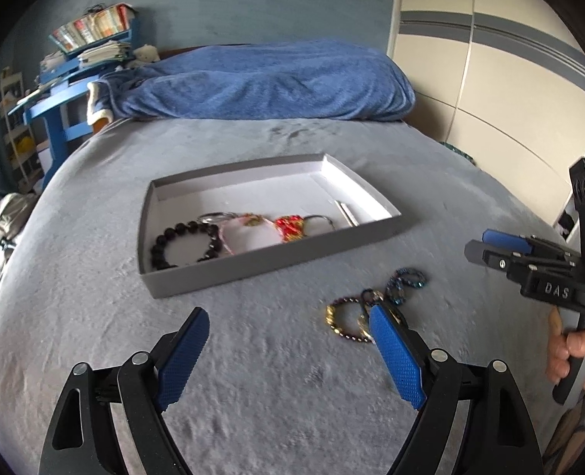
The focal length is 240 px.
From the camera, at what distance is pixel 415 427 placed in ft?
0.133

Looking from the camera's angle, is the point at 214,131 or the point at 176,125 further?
the point at 176,125

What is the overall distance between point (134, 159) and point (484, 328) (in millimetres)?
677

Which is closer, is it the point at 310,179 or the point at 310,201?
the point at 310,201

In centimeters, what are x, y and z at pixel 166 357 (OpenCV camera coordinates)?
(-4.4, 4.2, 6.7)

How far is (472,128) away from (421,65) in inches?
25.43

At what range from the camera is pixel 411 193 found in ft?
1.307

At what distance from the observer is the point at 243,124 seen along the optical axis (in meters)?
0.694

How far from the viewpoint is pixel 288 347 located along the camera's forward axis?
0.172m

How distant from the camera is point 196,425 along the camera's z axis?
115 mm

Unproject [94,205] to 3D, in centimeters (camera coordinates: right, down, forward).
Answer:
(-32.8, -5.6, 28.9)

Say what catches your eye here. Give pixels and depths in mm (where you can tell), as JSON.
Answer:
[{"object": "twisted blue bead bracelet", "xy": [402, 284]}, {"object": "blue towel-covered pillow", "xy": [267, 85], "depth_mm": 756}, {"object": "wardrobe", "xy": [482, 68]}, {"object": "black bead bracelet", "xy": [186, 242]}, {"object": "shallow grey tray", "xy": [251, 263], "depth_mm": 210}, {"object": "small silver bar", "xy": [346, 212], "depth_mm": 314}]

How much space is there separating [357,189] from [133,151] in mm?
529

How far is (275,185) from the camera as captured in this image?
14.10 inches

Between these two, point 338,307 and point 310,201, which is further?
point 310,201

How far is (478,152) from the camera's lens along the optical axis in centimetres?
101.0

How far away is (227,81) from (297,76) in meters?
0.284

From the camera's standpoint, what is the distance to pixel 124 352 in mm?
144
